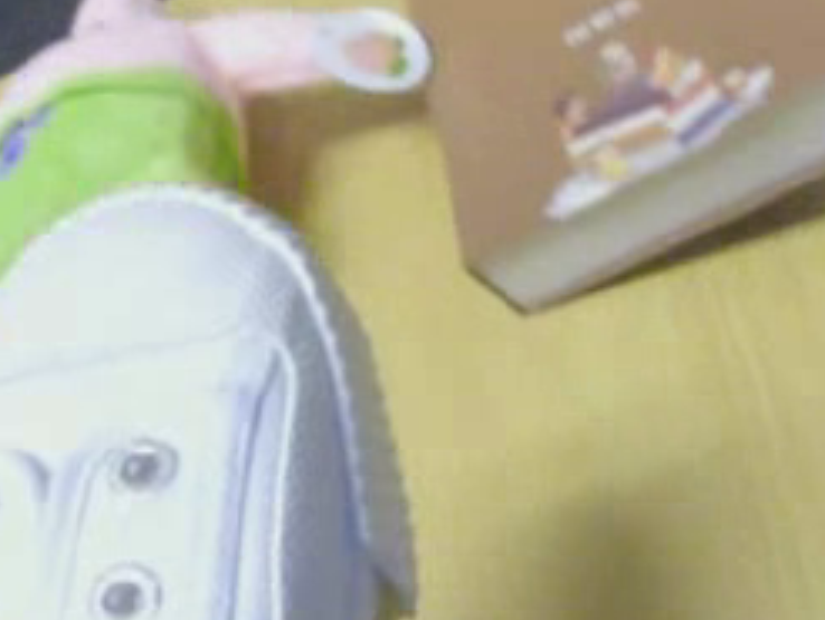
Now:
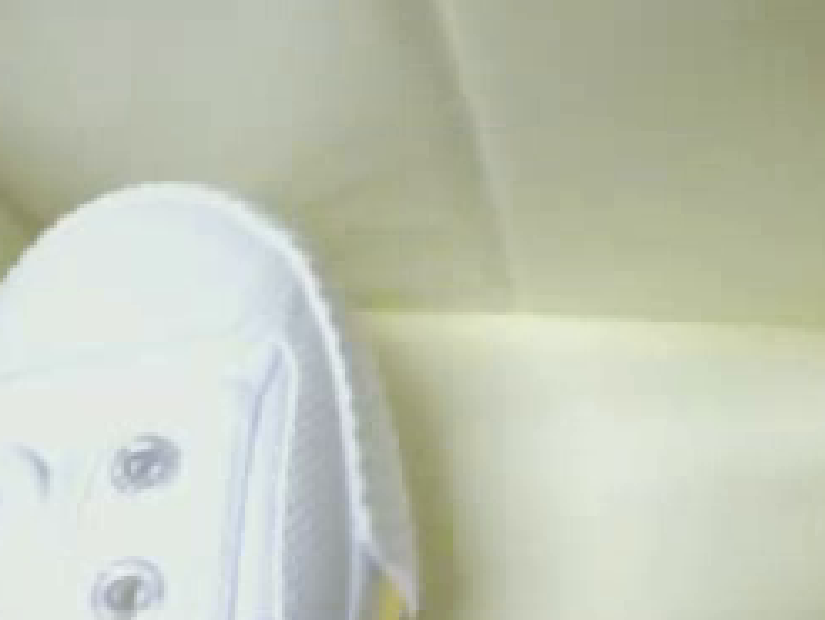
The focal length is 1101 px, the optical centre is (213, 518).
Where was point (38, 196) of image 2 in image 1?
out of view
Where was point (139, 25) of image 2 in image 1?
out of view
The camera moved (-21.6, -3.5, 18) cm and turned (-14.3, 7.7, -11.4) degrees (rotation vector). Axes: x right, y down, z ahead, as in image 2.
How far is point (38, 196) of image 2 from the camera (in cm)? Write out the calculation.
Same point in image 1: out of view, so can't triangulate
Depth ≈ 22.5 cm
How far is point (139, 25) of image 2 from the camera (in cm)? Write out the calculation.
Same point in image 1: out of view, so can't triangulate
Depth ≈ 16.4 cm
